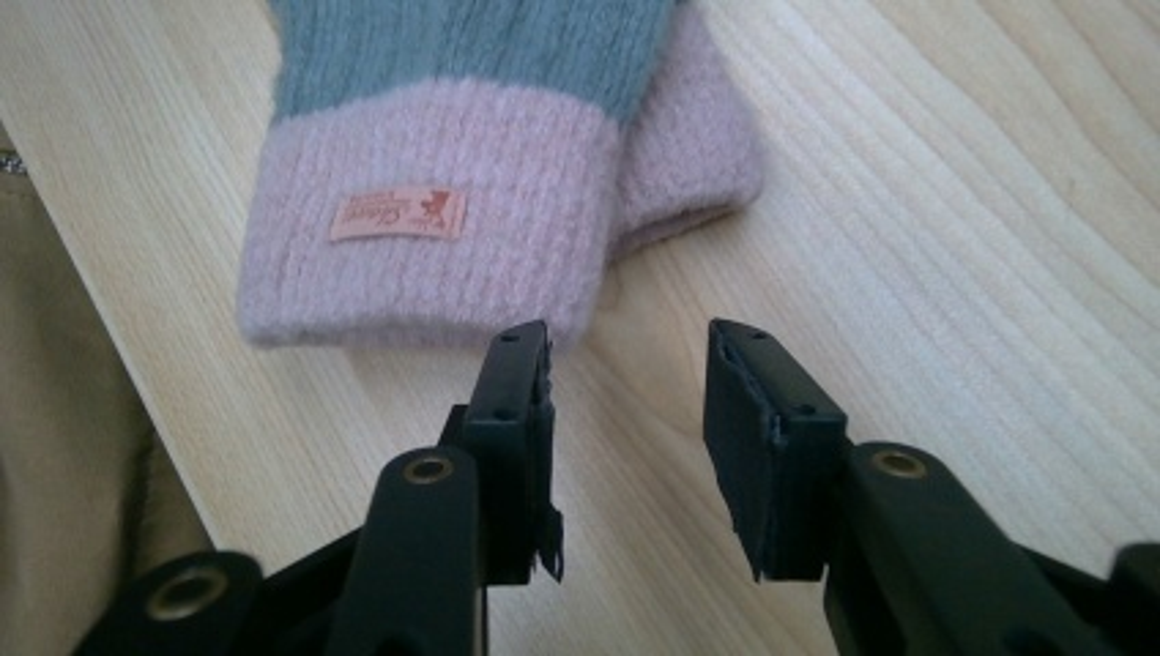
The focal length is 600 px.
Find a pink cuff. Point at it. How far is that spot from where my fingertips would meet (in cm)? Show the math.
Where the fingertips would meet: pixel (626, 362), depth ~ 11.2 cm
Pink cuff: pixel (422, 217), depth ~ 11.9 cm
Forward = object depth - fingertip depth = 11.9 - 11.2 = 0.7 cm
Right of the fingertips ~ -4.0 cm
Down from the fingertips ~ -2.9 cm
Straight-line distance = sqrt(forward**2 + right**2 + down**2) = sqrt(0.7**2 + (-4.0)**2 + (-2.9)**2) = 5.0 cm
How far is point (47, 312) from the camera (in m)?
0.182
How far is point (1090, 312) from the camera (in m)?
0.133
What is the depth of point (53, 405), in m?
0.178
